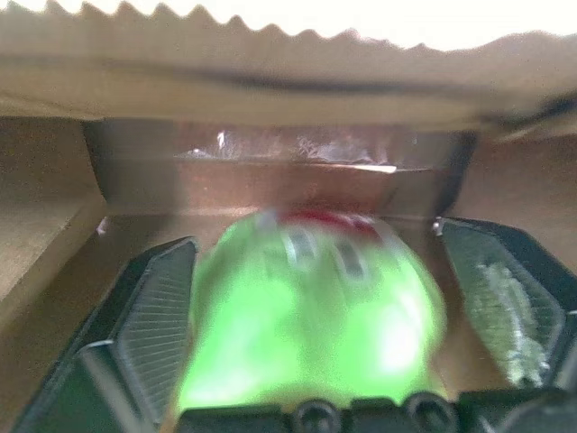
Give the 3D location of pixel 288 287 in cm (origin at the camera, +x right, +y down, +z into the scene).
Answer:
(0.2, 2.1, 10.8)

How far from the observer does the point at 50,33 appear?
0.07 meters

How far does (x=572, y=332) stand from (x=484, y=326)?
0.081ft

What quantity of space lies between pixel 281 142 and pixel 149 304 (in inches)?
3.90

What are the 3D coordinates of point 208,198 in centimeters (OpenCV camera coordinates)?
(-3.6, -0.9, 17.0)

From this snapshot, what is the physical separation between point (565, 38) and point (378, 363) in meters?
0.08

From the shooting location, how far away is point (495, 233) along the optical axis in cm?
8.2

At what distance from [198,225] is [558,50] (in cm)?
13.5

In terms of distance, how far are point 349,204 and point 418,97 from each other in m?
0.09

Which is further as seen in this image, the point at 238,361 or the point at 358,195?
the point at 358,195

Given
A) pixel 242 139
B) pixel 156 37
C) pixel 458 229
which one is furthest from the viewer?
pixel 242 139

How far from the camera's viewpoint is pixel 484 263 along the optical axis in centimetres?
8.4

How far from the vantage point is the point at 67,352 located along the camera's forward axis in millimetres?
61

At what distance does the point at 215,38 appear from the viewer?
72mm

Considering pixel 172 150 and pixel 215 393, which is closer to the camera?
pixel 215 393

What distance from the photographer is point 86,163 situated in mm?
160

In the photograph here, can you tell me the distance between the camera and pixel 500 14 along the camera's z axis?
2.53 inches

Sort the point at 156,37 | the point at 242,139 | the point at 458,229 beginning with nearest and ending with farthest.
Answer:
the point at 156,37
the point at 458,229
the point at 242,139

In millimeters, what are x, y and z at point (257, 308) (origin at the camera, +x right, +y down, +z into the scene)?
(-7, 26, 102)

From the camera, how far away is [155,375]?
0.244ft

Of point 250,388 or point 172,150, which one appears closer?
point 250,388

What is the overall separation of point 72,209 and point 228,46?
11.8 cm

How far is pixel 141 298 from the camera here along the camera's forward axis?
0.07 metres
